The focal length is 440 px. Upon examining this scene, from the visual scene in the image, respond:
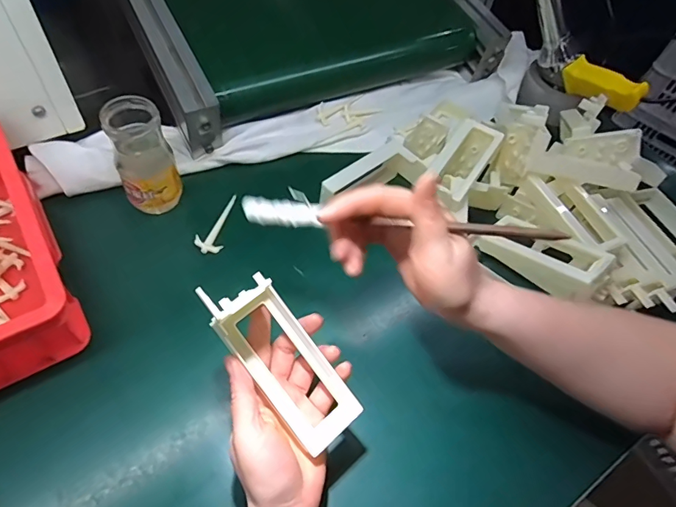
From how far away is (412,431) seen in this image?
0.41 meters

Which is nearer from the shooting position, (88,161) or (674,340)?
(674,340)

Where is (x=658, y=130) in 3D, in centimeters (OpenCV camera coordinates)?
(85.0, -32.8, 121.1)

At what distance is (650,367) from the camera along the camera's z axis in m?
0.34

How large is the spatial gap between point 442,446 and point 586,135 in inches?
15.34

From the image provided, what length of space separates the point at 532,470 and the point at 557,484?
2.0cm

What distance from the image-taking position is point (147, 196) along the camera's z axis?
0.47 metres

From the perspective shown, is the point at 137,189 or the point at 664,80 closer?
the point at 137,189

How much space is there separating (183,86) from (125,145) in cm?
10.3

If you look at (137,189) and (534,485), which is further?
(137,189)

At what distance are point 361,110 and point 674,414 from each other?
0.47 m

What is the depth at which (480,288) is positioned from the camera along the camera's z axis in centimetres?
31.4

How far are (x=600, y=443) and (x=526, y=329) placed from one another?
15.0cm

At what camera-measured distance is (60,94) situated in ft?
1.57

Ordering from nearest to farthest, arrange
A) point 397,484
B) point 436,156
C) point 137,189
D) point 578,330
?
point 578,330, point 397,484, point 137,189, point 436,156

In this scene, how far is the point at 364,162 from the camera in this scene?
530 mm

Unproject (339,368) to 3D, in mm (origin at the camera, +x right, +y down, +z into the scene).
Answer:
(0, 90, 346)

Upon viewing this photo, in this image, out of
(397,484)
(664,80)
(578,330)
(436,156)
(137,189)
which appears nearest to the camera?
(578,330)

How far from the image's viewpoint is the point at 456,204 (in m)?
0.48

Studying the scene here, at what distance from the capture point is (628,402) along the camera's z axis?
1.134ft

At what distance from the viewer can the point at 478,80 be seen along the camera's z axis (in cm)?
68.4

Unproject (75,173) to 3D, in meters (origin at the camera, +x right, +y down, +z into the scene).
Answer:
(-0.303, -0.092, 0.496)

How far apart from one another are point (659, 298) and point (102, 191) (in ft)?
2.03
